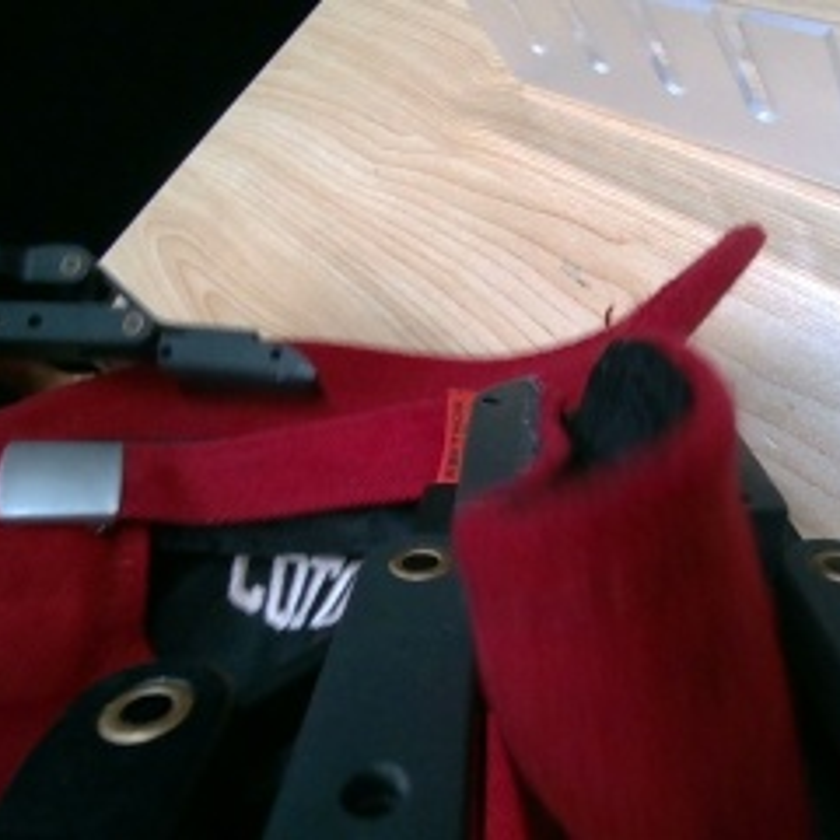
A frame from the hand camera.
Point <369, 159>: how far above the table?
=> It's 0.0in up.
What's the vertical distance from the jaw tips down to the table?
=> The drop is 4.5in.
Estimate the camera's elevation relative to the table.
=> The camera is at 8.2in.
